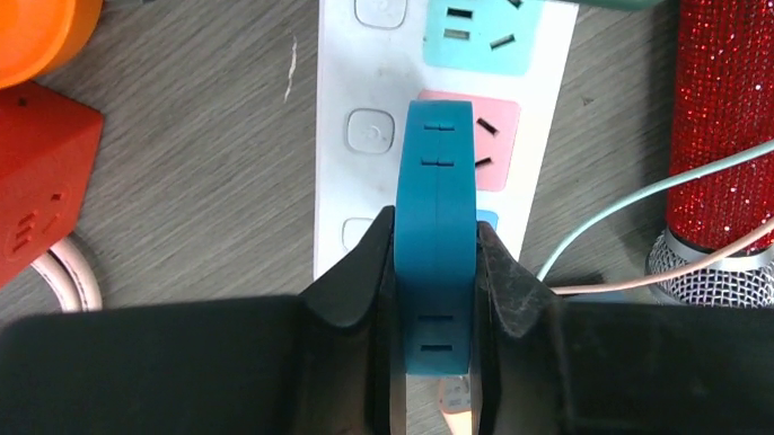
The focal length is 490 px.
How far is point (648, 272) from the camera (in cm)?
20.2
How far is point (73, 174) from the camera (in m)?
0.186
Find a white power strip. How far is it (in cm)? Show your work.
Position in the image: (374, 74)
Edge pixels: (317, 84), (557, 90)
Span in the image = √((557 - 317)² + (90 - 84)²) = 240 px
Actual span ≈ 7.7 cm
Distance = focal length · actual span / span in the image = 490 · 7.7 / 240 = 15.7 cm
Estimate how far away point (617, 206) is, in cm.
18.2
